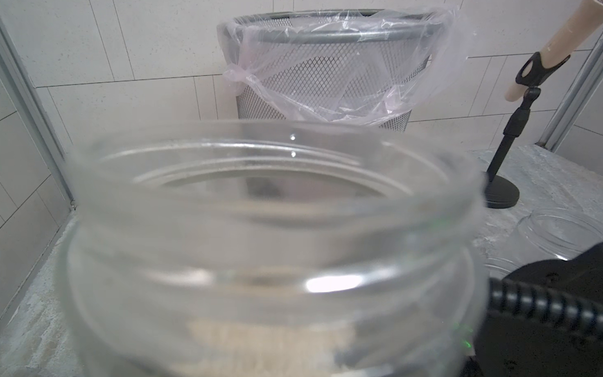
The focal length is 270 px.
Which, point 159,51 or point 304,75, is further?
point 159,51

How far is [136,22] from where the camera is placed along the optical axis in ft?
1.666

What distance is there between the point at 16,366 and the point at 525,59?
3.449ft

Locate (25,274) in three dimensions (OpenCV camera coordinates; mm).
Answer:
(-449, 129, 378)

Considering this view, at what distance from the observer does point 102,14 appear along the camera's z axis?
48.8 cm

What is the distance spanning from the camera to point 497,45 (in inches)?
27.56

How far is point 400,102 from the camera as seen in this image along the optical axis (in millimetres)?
313

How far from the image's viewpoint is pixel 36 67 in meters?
0.479

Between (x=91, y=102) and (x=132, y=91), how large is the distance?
8.5cm

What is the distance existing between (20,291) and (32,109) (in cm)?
29.6

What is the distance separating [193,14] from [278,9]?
0.523ft

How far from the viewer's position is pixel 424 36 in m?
0.294

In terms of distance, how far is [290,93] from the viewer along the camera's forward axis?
29.5cm

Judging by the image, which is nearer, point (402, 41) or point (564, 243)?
point (402, 41)

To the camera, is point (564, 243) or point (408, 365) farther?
point (564, 243)

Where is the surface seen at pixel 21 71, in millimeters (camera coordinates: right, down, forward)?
(-476, -188, 429)

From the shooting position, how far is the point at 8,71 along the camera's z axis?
405 millimetres
